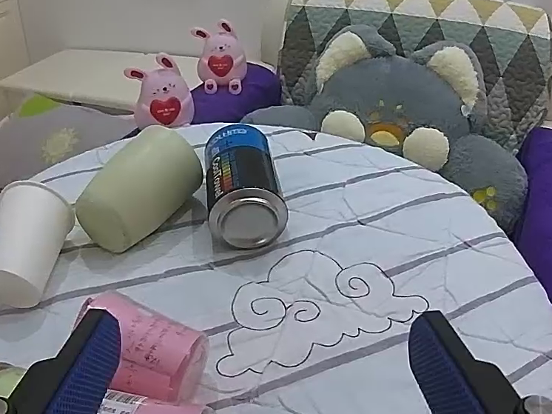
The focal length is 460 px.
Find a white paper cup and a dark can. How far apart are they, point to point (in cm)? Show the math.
White paper cup: pixel (34, 217), depth ~ 33.5 cm
Dark can: pixel (248, 210), depth ~ 35.7 cm
Offset across the image ~ 17.2 cm
Depth offset = 35.7 - 33.5 = 2.2 cm
Distance = sqrt(offset across the image**2 + depth offset**2) = sqrt(17.2**2 + 2.2**2) = 17.3 cm
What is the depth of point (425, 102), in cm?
87.1
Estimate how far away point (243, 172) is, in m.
0.37
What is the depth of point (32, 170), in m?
1.15
